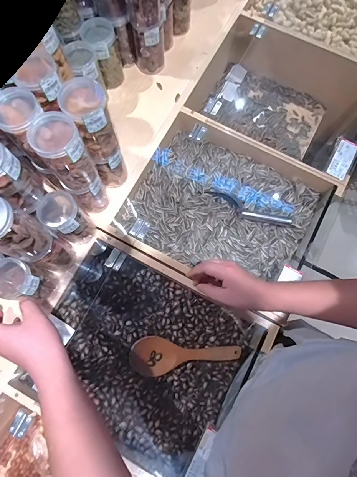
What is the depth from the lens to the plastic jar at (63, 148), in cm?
46.0
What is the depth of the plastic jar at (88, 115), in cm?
46.9
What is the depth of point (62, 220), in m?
0.52
